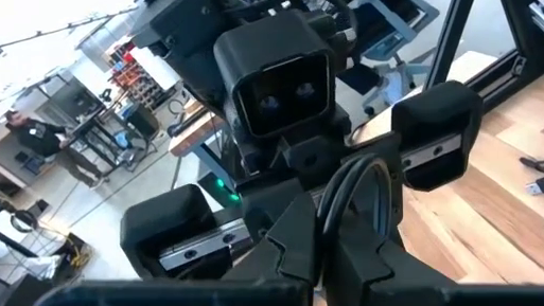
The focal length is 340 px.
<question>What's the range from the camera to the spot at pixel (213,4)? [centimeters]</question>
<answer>approx. 19.5 centimeters</answer>
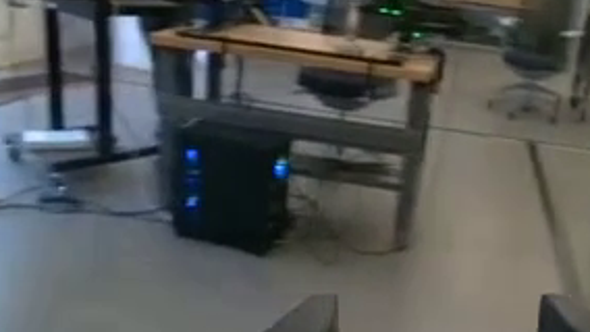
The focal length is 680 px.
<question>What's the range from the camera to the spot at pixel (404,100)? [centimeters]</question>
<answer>approx. 350.6 centimeters</answer>
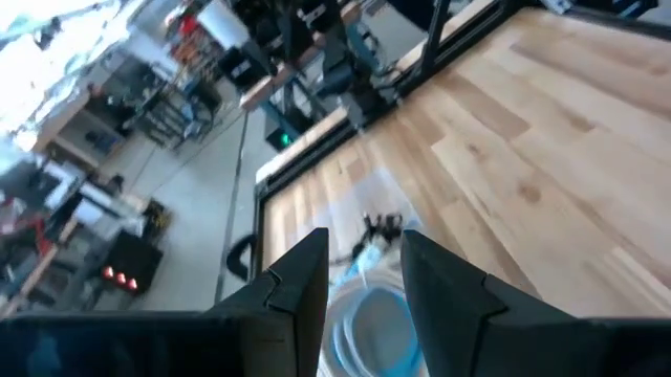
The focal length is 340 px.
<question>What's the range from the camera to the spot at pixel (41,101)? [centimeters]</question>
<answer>approx. 427.3 centimeters</answer>
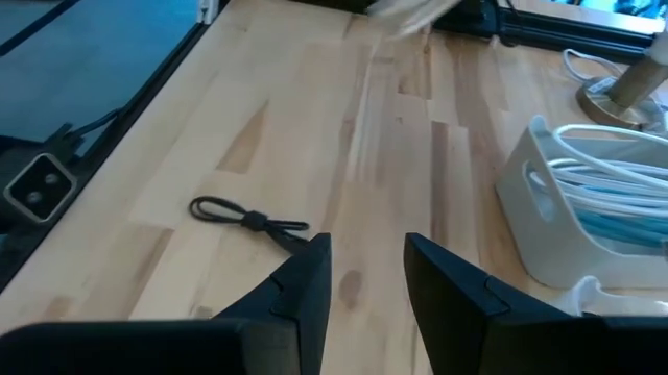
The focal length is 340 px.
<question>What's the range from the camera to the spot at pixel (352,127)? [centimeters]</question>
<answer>approx. 38.5 centimeters</answer>
